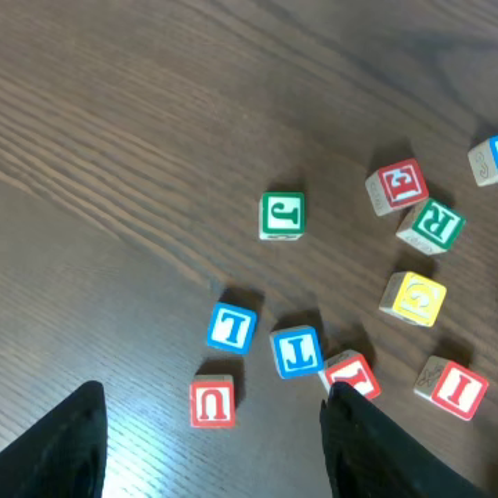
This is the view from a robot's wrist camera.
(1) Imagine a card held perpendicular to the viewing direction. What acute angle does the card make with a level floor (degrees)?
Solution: 7
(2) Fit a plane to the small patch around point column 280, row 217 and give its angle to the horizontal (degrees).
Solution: 1
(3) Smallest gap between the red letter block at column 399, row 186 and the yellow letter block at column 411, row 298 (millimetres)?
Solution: 44
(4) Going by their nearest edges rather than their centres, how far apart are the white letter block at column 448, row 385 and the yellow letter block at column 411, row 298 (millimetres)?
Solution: 27
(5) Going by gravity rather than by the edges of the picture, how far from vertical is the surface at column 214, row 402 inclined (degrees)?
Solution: 89
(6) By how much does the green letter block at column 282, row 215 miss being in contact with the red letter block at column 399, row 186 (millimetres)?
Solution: 53
